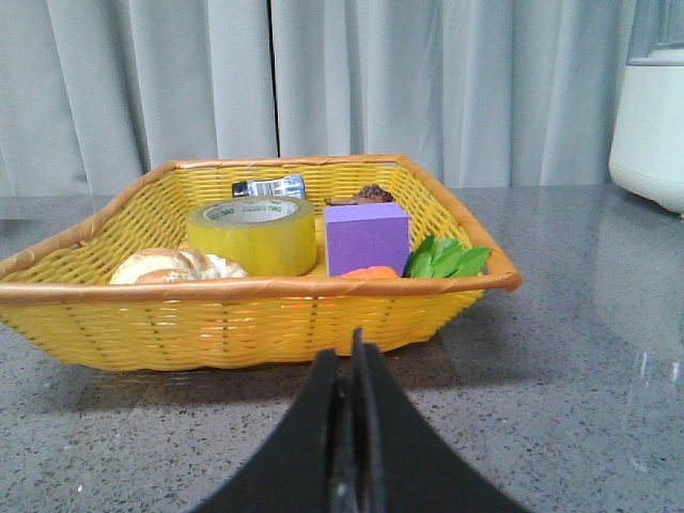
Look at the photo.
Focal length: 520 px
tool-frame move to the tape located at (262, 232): left by 0.066 m, down by 0.066 m and forward by 0.294 m
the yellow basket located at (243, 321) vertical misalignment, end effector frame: down by 0.063 m
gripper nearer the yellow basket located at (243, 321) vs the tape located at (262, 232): the yellow basket
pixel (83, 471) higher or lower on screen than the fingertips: lower
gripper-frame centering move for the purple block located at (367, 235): right by 0.015 m and down by 0.055 m
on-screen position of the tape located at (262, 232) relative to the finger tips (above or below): above
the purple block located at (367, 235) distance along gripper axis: 0.255 m
